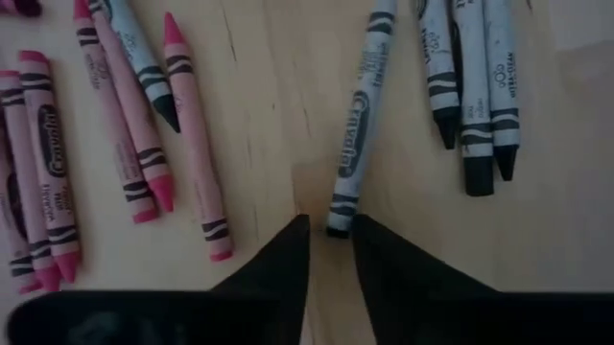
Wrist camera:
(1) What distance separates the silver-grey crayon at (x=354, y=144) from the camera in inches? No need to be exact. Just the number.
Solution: 4
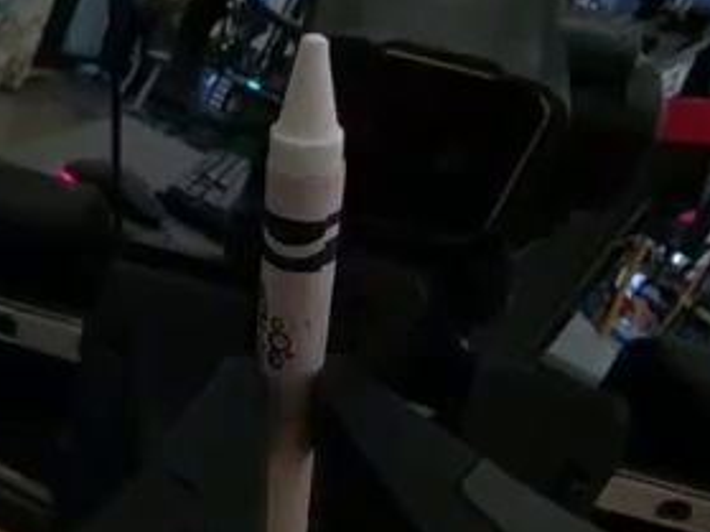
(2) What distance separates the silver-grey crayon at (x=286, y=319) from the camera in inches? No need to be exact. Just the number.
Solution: 4
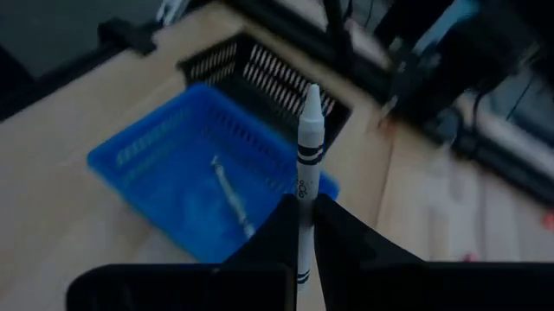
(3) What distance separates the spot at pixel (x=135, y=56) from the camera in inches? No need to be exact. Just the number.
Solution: 12
